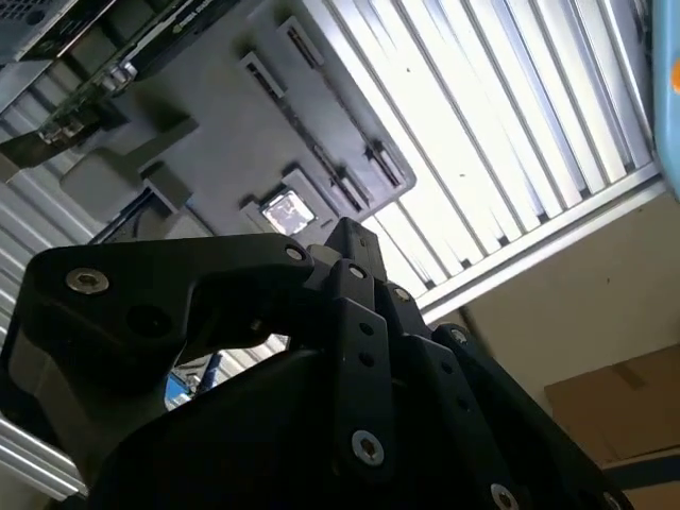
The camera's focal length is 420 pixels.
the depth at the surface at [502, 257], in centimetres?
Around 40 centimetres.
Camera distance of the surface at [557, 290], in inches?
Approximately 53 inches.
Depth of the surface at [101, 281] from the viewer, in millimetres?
I'd estimate 73 millimetres.
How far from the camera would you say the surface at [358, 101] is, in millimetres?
The surface at [358, 101] sits about 320 millimetres away.
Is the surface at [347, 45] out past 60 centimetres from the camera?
No.
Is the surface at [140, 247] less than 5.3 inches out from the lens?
Yes.
